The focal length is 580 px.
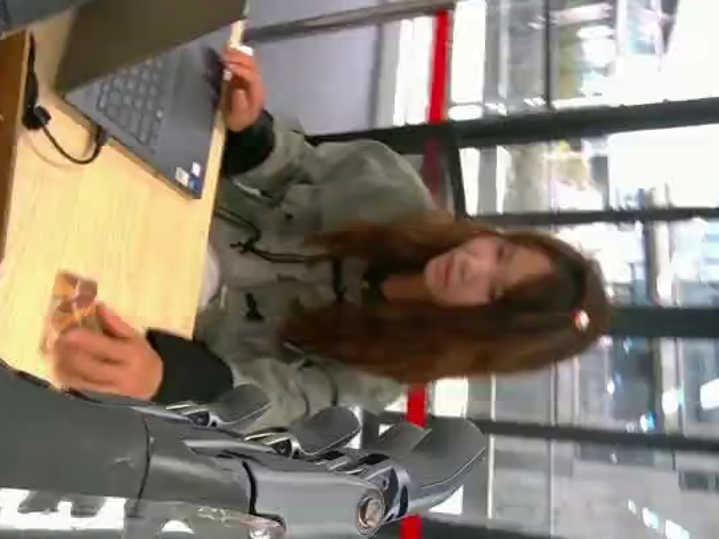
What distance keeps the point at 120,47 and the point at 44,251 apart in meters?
0.21

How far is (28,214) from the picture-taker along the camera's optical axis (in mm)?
512

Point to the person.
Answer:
(390, 288)

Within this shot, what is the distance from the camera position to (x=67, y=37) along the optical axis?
1.728 ft

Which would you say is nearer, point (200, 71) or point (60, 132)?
point (60, 132)

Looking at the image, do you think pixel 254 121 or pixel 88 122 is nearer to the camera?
pixel 88 122

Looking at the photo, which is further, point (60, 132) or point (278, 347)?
point (278, 347)

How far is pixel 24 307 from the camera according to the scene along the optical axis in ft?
1.68

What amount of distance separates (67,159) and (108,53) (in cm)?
13.7

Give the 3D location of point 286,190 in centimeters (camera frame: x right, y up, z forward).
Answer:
(-13.0, 13.9, 100.7)

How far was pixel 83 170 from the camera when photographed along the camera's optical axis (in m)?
0.58

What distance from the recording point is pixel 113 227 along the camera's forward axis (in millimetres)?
630

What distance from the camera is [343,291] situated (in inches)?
37.43

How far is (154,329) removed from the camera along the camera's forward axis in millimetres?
688

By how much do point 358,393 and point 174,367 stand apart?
0.35 metres

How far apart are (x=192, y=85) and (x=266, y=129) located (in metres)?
0.17

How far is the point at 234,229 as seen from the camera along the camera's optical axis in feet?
3.36

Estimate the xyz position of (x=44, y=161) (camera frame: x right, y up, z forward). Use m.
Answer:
(-0.302, 0.104, 0.529)
